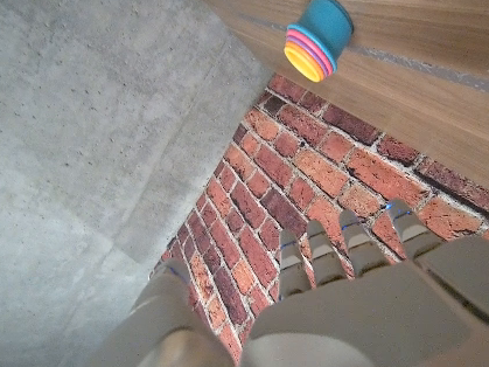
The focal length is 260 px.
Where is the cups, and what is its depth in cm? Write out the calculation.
Pixel: (316, 40)
Edge pixels: (299, 19), (339, 56)
Size in the image = sqrt((339 - 299)^2 + (56 - 19)^2) = 54 px
Physical size ≈ 5.9 cm
Depth = focal length * physical size / size in the image = 260 * 5.9 / 54 = 28.4 cm
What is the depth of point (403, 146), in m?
0.545
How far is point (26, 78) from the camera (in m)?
0.644
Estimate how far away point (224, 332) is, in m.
0.731
